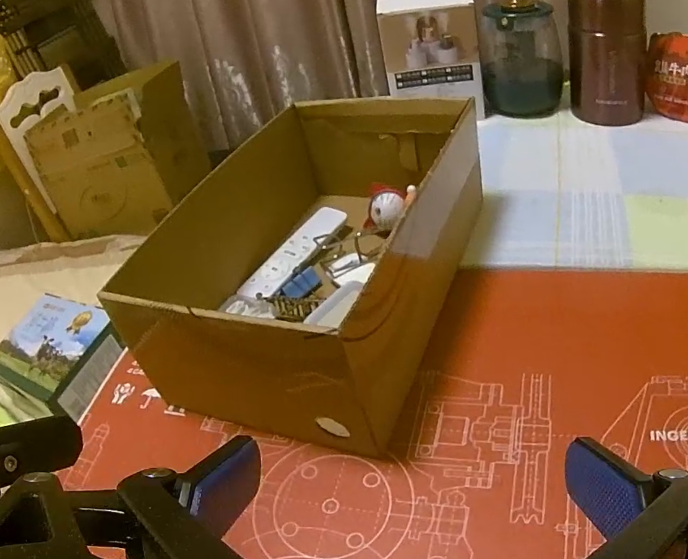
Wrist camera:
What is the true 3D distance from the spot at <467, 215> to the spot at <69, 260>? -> I get 118 centimeters.
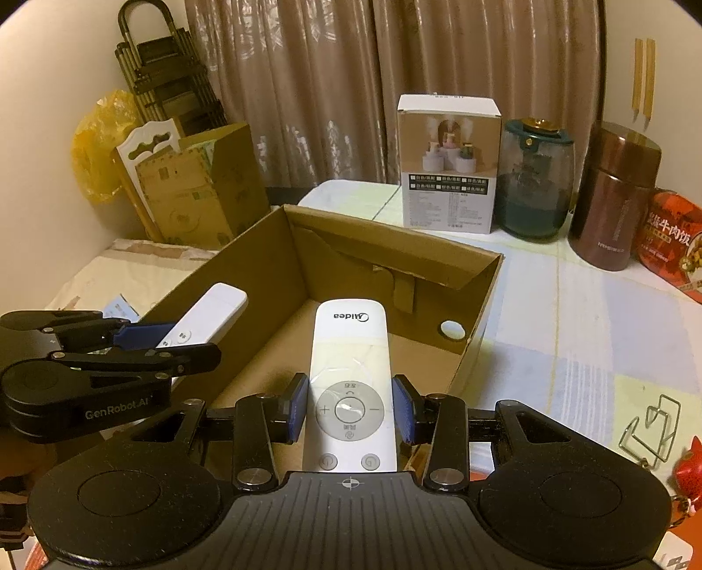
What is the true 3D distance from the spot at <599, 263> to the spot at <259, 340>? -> I get 46 centimeters.
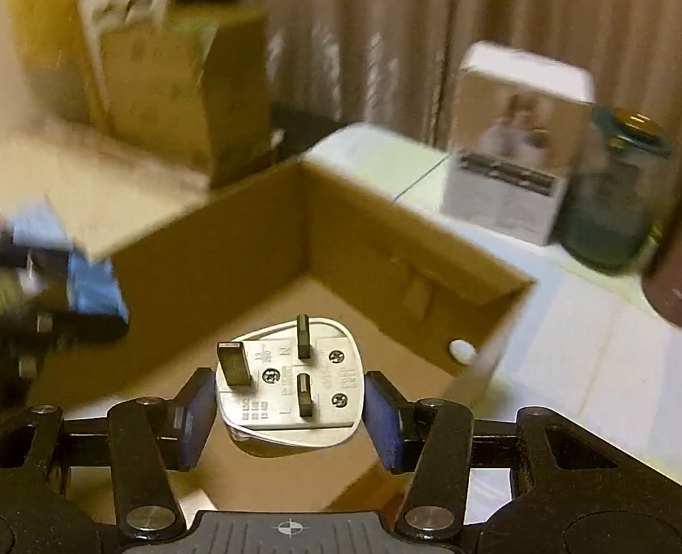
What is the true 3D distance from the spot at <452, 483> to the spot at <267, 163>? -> I get 138 centimeters.
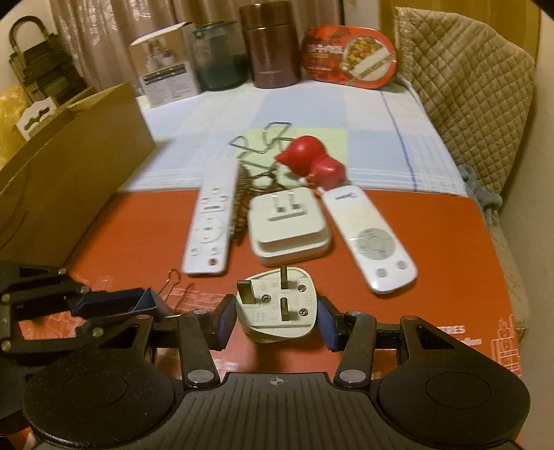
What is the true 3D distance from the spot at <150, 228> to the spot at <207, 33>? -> I get 44 centimeters.
